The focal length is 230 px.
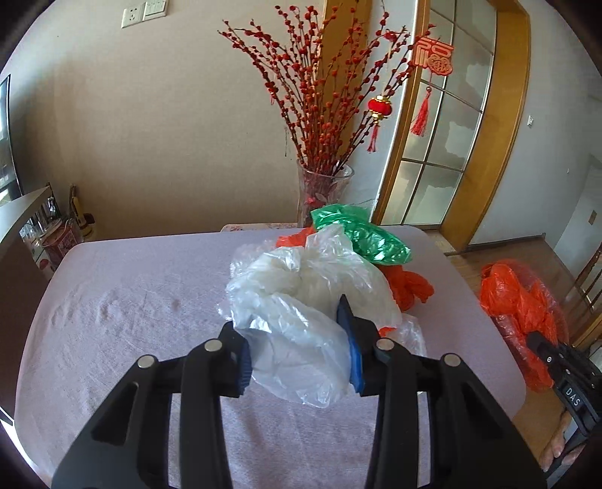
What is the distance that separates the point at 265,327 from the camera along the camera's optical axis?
0.088 m

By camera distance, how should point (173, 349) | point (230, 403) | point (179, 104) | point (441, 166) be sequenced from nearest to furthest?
point (230, 403) → point (173, 349) → point (179, 104) → point (441, 166)

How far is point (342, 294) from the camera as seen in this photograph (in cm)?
10.7

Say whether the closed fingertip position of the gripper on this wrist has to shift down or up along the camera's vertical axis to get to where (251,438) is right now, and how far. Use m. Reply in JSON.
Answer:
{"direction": "down", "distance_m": 0.127}

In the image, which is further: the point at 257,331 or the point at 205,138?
the point at 205,138

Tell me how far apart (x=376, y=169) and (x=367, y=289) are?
91.7cm

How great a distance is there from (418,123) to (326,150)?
19.1 centimetres

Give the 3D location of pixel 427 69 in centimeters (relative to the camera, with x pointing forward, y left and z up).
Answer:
(23.7, -20.0, 27.4)

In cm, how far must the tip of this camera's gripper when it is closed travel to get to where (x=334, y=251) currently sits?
3.8

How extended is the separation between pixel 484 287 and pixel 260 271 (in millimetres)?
401

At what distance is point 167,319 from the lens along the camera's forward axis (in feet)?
0.723

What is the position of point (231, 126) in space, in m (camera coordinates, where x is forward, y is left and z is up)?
(0.684, 0.229, 0.404)

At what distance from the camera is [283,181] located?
2.843 feet

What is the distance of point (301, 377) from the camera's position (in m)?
0.089

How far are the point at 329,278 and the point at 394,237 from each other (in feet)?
0.454

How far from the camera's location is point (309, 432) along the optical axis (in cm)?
15.1

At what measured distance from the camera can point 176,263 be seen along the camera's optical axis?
0.941ft

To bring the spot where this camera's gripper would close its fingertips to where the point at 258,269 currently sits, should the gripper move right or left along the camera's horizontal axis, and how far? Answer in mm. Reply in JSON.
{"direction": "left", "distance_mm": 19}

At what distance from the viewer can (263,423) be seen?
154 mm

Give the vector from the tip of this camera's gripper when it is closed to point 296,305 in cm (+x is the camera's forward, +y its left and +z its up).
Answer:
(-3.9, 0.1, 1.1)

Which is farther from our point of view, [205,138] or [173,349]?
[205,138]

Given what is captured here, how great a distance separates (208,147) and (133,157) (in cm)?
30.0

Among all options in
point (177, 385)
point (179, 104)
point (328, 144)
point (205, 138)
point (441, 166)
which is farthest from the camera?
point (441, 166)

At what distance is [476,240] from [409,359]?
203.1cm

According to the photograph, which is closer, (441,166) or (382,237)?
(382,237)

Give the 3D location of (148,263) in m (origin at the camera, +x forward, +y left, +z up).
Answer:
(0.277, 0.214, -0.025)

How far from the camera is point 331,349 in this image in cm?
8.3
